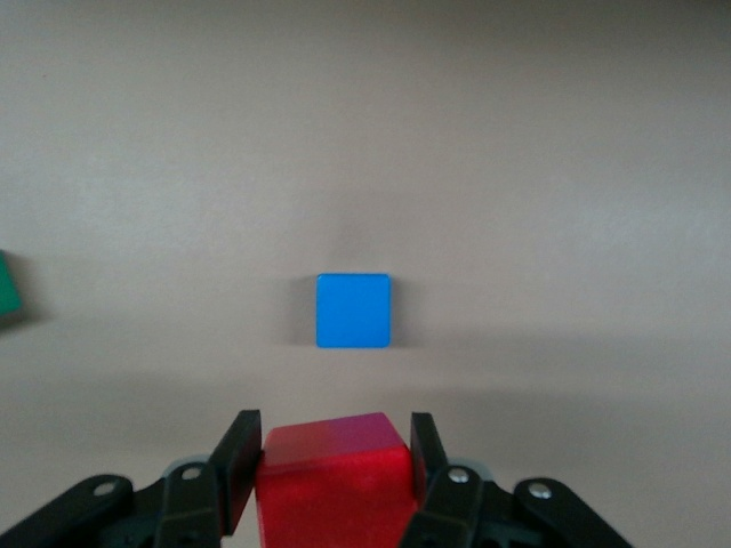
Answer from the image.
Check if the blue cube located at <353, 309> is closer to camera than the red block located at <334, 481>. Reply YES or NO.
NO.
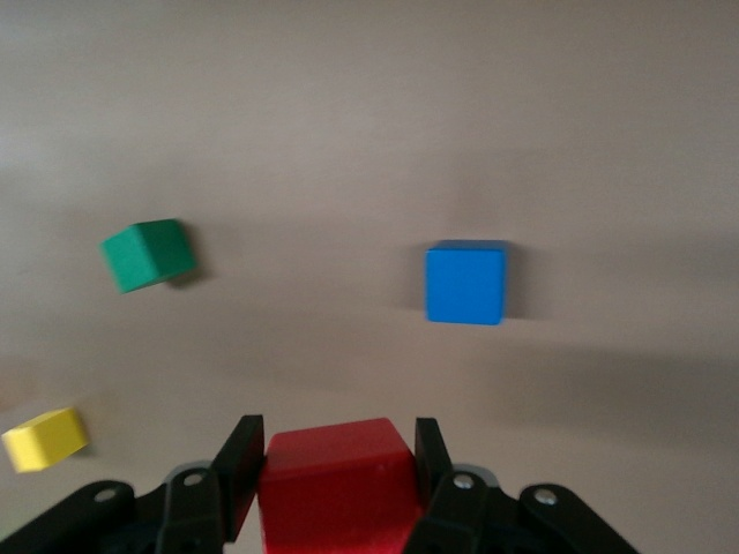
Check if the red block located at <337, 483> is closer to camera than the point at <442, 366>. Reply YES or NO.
YES.
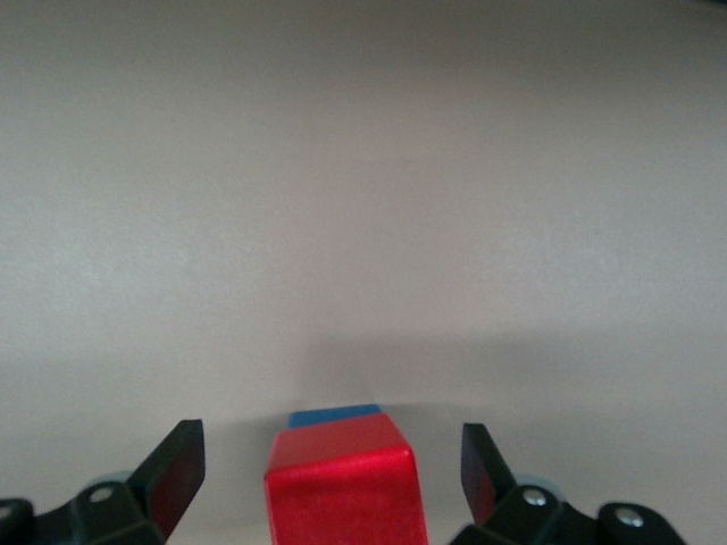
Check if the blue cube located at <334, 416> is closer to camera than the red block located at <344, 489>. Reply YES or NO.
NO.
